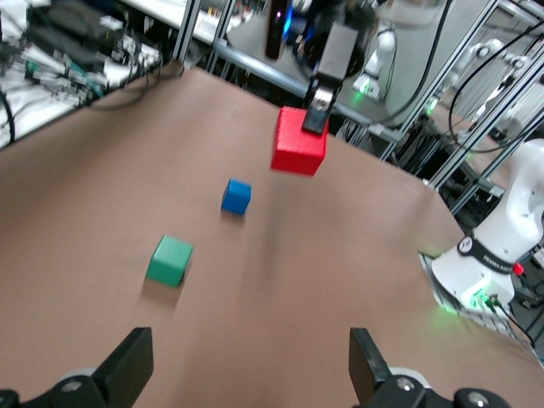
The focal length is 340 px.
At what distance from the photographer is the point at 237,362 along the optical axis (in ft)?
1.498

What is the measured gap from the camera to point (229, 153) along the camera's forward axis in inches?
35.83

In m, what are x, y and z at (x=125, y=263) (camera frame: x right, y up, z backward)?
(-0.221, -0.090, -0.501)

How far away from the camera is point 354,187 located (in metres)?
1.105

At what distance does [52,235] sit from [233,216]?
12.78 inches

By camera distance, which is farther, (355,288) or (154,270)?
(355,288)

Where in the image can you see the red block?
(298,142)

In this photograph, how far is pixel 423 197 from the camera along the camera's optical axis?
132.9 centimetres

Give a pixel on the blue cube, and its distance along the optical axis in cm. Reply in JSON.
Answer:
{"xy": [237, 197], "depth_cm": 68.9}

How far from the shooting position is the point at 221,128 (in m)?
1.010

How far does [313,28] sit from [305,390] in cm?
48.9

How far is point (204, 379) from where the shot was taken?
1.376ft

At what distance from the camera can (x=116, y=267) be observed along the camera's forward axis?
19.26 inches

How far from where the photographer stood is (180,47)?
1269mm

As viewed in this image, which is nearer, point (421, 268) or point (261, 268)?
point (261, 268)

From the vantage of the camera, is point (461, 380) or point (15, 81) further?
point (15, 81)

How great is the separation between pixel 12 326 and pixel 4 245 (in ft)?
0.408

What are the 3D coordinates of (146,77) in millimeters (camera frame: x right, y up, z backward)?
(-397, 402, -1061)

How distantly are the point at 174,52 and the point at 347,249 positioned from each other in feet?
3.310
